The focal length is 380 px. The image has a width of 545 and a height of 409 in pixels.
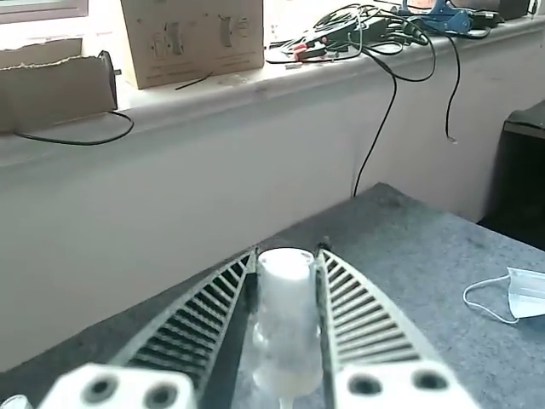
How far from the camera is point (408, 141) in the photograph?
773 millimetres

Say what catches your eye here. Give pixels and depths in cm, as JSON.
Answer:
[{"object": "face mask", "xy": [511, 294], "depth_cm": 49.7}]

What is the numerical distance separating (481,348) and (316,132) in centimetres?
36.6

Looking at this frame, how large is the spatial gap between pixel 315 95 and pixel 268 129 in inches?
3.66

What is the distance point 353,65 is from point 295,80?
0.110 m

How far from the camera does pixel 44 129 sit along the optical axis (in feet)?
1.092

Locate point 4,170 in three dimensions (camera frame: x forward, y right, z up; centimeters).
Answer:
(36.5, -25.3, 3.2)

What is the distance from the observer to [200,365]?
87 millimetres

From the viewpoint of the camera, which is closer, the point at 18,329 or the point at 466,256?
the point at 18,329

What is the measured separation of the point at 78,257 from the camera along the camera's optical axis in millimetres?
447

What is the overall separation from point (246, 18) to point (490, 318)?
18.74 inches

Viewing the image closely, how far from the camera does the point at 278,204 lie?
623mm

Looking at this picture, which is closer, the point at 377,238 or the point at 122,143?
the point at 122,143

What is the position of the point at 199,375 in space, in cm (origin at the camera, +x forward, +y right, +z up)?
(8.4, -1.6, -3.7)

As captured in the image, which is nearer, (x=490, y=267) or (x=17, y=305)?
(x=17, y=305)

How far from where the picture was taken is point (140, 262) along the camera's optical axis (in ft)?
1.651

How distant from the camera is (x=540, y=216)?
3.496 feet

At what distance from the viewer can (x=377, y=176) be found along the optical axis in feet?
2.485
